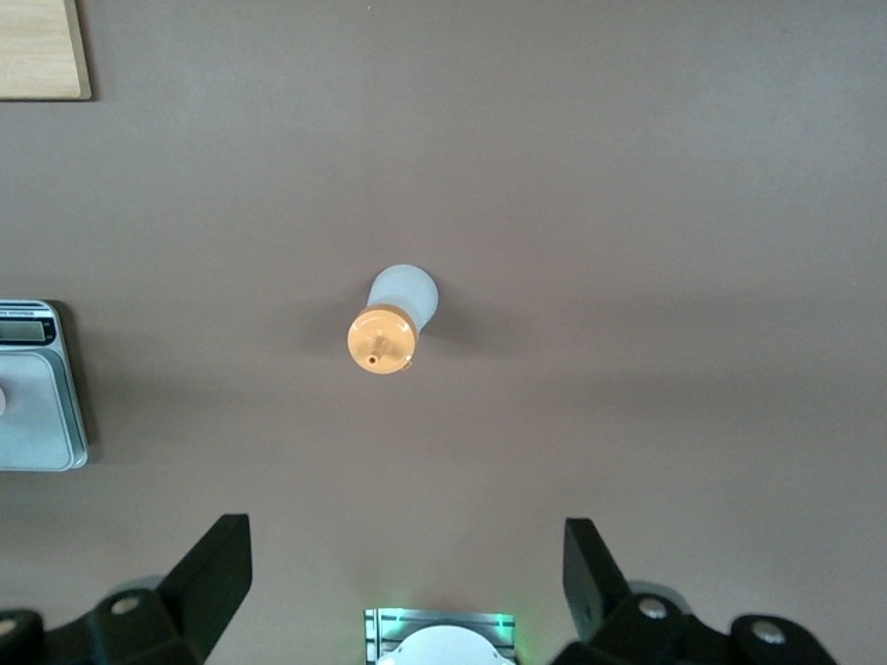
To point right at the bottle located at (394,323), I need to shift 2.7 centimeters left and 4.0 centimeters up.
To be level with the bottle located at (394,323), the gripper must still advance 25.3 centimeters.
